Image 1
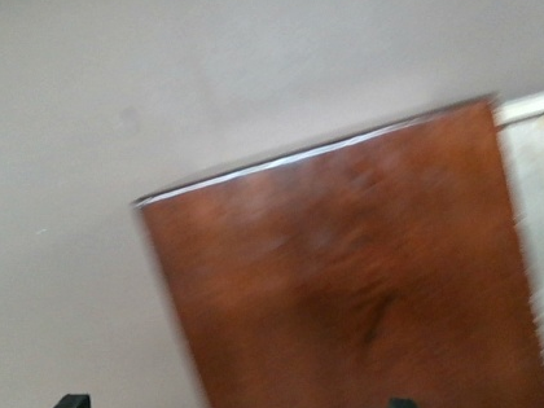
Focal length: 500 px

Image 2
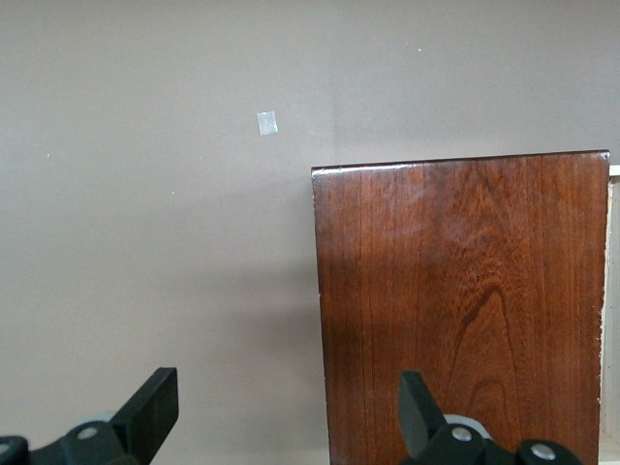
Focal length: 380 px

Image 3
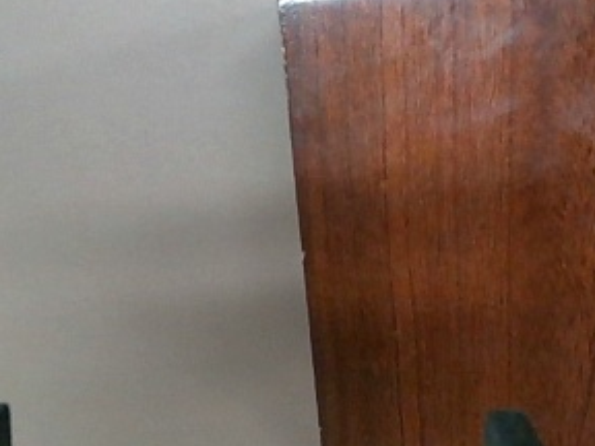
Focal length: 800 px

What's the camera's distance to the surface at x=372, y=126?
33.2 centimeters.

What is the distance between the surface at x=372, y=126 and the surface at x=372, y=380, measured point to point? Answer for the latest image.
11.1 centimeters.

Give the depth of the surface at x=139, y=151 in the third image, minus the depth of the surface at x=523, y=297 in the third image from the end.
20.0 centimeters.

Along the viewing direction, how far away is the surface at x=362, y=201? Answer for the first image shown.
34.4 centimeters.

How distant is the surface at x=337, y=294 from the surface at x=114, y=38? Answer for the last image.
27.5 centimeters.

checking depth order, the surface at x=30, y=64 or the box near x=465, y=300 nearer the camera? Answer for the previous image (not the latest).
The box near x=465, y=300.

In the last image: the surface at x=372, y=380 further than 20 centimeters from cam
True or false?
True.

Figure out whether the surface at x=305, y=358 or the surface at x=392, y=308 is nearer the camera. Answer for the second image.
The surface at x=392, y=308.

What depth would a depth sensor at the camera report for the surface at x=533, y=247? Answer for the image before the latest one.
32.8 centimeters.

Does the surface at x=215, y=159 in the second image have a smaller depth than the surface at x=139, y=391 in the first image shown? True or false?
True.

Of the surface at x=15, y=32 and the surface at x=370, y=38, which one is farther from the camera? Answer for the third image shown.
The surface at x=15, y=32.

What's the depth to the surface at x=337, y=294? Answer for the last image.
34.9 centimeters.

